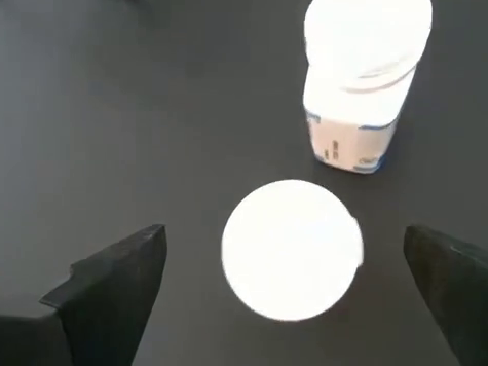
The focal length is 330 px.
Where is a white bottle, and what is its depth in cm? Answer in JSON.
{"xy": [366, 31], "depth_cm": 10.2}
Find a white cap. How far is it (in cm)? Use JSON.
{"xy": [293, 239], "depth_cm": 10.8}
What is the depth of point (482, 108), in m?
0.172
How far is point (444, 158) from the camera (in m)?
0.169
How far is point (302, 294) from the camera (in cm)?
10.2
